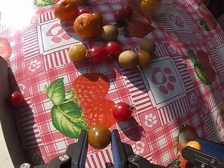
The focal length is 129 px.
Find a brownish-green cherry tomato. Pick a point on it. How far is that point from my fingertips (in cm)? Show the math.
Where the fingertips would meet: at (99, 133), depth ~ 13.1 cm
Brownish-green cherry tomato: at (99, 137), depth ~ 10.7 cm
Forward = object depth - fingertip depth = 10.7 - 13.1 = -2.4 cm
Right of the fingertips ~ 0.0 cm
Down from the fingertips ~ -0.3 cm
Total distance = sqrt(forward**2 + right**2 + down**2) = sqrt((-2.4)**2 + 0.0**2 + (-0.3)**2) = 2.4 cm
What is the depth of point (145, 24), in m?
0.19
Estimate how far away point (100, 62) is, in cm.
16.6
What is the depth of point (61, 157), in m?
0.08
